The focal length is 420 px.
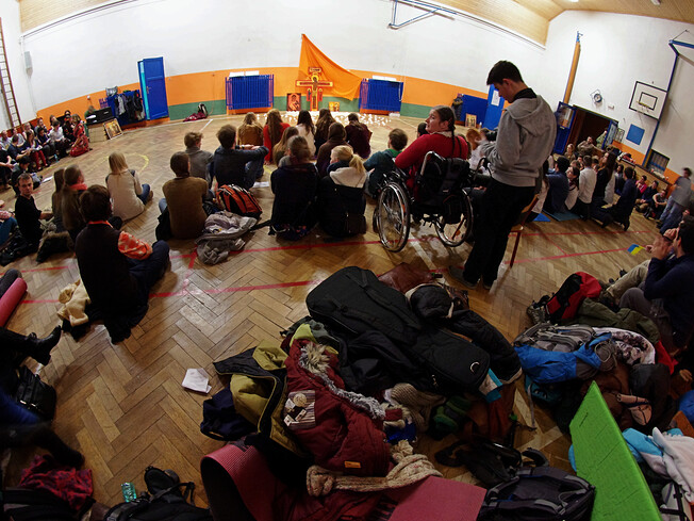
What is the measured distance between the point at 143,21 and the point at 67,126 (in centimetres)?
292

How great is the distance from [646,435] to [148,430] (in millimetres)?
2882

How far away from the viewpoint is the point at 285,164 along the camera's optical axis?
431cm

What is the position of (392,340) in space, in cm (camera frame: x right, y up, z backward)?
(29, -51, -268)

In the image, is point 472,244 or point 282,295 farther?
point 472,244

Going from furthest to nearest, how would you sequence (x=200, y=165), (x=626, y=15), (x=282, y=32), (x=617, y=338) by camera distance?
(x=282, y=32) > (x=626, y=15) > (x=200, y=165) > (x=617, y=338)

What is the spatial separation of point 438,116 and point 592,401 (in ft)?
8.65

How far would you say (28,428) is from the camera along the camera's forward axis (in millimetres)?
2038

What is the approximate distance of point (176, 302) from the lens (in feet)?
11.5

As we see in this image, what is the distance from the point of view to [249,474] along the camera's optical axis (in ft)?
6.39

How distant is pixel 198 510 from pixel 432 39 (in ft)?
37.5

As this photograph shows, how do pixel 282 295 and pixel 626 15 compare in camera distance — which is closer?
pixel 282 295

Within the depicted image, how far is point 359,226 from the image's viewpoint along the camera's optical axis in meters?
4.56

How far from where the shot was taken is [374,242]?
460 cm

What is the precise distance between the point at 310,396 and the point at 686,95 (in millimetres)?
7847

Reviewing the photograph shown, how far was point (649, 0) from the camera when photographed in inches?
274

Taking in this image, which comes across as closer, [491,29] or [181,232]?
[181,232]

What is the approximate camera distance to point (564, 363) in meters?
2.70

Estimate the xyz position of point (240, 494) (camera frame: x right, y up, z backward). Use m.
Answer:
(-0.49, -1.08, -1.89)

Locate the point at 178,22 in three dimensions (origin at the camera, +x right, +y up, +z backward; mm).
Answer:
(-3765, 5286, -9124)

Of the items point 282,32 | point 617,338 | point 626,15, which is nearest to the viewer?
point 617,338

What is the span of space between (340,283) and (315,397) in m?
1.05

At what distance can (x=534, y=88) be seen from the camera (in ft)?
36.3
